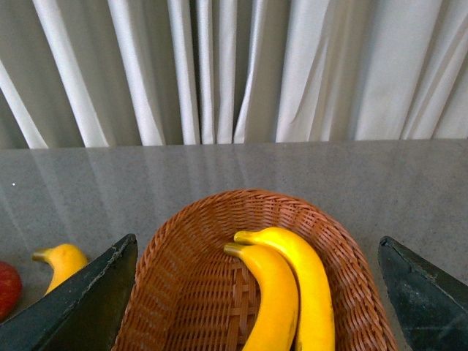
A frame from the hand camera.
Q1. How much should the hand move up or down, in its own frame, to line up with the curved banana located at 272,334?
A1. Down by 16.8 cm.

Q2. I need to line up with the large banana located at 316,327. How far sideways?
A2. Right by 6.5 cm.

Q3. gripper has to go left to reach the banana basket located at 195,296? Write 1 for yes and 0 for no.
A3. 1

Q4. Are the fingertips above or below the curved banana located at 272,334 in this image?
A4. Above.

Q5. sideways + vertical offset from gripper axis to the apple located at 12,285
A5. Left by 26.7 cm; down by 20.6 cm.

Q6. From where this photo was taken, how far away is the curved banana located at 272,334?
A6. 24.6 cm.

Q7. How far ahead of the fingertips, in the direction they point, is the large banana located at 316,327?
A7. 8.0 cm.

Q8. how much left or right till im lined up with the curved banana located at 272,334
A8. Right by 2.4 cm.

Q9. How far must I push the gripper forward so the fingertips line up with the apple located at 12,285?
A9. 15.2 cm.

